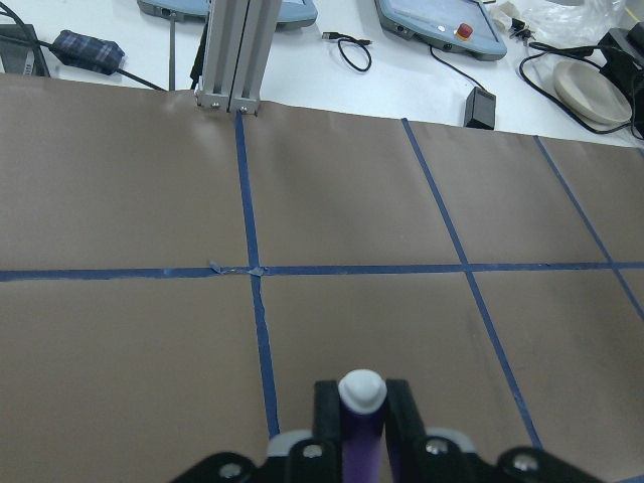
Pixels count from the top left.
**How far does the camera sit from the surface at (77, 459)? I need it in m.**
around 0.315m

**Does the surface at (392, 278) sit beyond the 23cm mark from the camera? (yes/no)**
yes

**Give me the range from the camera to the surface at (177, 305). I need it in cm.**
around 39.7cm

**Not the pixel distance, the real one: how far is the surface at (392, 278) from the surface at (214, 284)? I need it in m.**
around 0.183m

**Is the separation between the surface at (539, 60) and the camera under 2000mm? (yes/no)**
yes

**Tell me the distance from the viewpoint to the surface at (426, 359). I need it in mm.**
around 445mm

